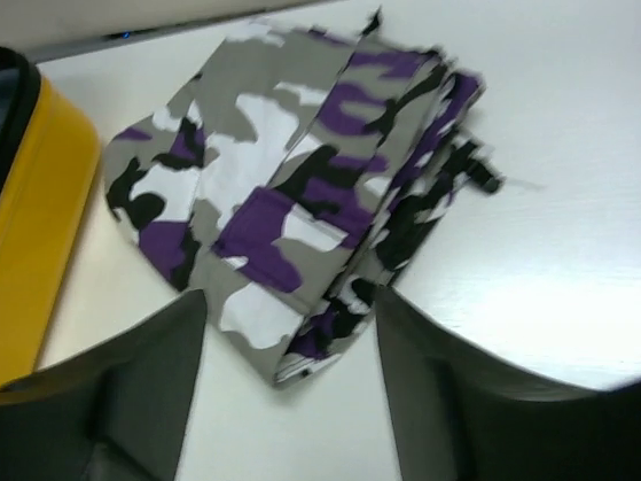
Operator: In this image, is the spot at pixel (635,130) over 7 in away from the camera? True or false?
Robot: True.
Operator: From the camera, how far is the yellow shell?
Robot: 15.1 in.
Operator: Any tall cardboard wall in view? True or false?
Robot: False.
Operator: When you look at this picture and think about how far things are from the camera, which would you say is nearer, the spot at pixel (79,25) or the spot at pixel (34,307)?
Robot: The spot at pixel (34,307).
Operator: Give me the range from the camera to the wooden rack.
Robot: I don't see any wooden rack in this image.
